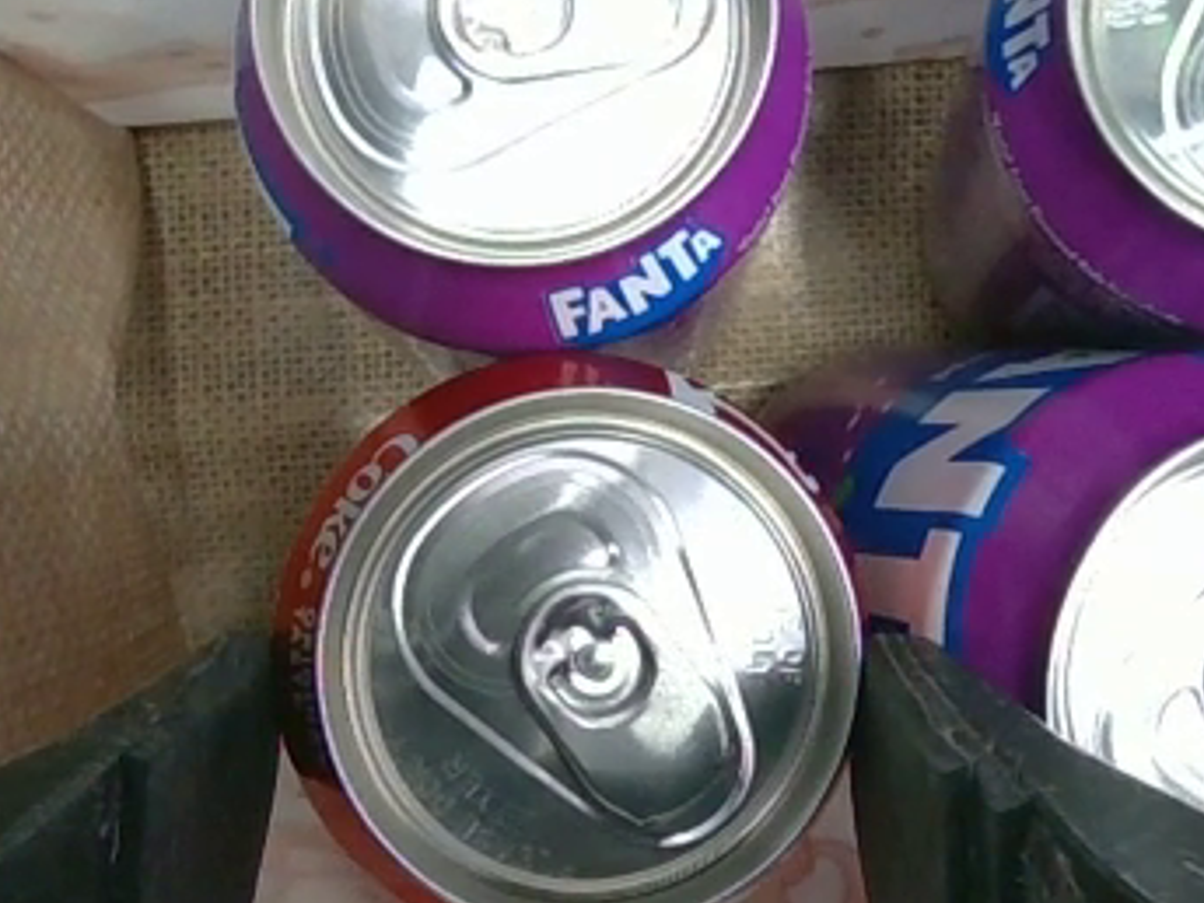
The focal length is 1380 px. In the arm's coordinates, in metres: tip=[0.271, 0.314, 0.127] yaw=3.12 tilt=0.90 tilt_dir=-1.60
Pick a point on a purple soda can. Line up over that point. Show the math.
Purple soda can: at (526, 54)
Spot straight below the gripper: (575, 658)
Error right in the picture: about -0.005 m
Error up in the picture: about 0.062 m
Picture right, in the arm's axes = (cos(yaw), sin(yaw)) = (cos(3.12), sin(3.12)) = (-1.000, 0.022)
Picture up, in the arm's axes = (-sin(yaw), cos(yaw)) = (-0.022, -1.000)
Move = error right * picture right + error up * picture up = -0.005 * (-1.000, 0.022) + 0.062 * (-0.022, -1.000) = (0.004, -0.062) m
Target = tip + move = (0.271, 0.314) + (0.004, -0.062) = (0.275, 0.252) m
Length of the move = sqrt(0.004^2 + (-0.062)^2) = 0.062 m
Lined up before the move (within 0.02 m)? 0.062 >= 0.02, so no
